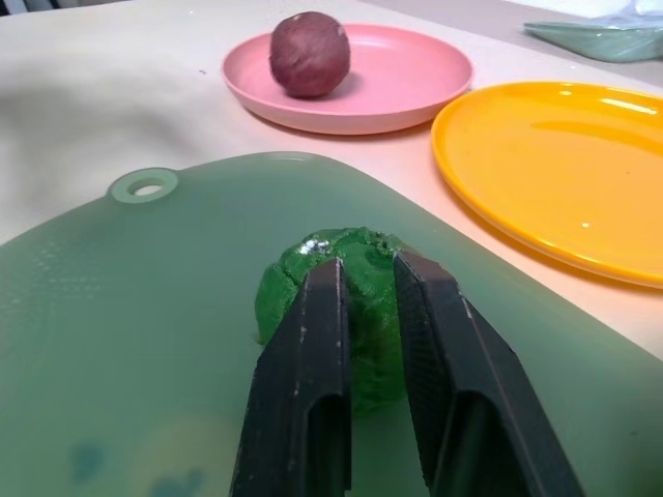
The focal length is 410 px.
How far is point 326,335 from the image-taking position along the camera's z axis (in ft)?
0.218

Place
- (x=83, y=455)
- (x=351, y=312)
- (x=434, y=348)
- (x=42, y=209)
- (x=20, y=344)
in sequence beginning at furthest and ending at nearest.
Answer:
(x=42, y=209), (x=20, y=344), (x=83, y=455), (x=351, y=312), (x=434, y=348)

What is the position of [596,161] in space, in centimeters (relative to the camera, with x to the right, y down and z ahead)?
(16.4, -5.4, 24.6)

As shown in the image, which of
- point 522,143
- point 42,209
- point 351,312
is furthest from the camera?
point 522,143

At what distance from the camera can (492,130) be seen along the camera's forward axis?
0.271 meters

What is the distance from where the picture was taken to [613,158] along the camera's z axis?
24.7cm

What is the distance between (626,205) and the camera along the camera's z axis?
0.212 m

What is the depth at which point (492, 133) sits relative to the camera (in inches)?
10.59

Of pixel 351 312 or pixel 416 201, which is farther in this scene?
pixel 416 201

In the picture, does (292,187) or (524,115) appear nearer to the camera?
(292,187)

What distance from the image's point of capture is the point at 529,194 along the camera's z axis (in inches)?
8.66

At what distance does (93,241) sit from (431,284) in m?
0.173

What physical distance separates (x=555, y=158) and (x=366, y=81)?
0.524ft

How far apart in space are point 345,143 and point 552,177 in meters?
0.125

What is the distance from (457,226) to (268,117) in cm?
14.9

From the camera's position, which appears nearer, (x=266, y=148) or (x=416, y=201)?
(x=416, y=201)

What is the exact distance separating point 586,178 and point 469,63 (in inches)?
5.16

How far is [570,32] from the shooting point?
0.413 m

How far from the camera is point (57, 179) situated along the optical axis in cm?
23.4

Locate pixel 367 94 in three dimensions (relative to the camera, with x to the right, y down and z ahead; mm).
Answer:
(31, -119, 313)

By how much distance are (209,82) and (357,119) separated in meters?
0.158

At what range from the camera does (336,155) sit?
0.837 feet

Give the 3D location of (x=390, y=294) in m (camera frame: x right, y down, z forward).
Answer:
(0.016, 0.011, 0.101)
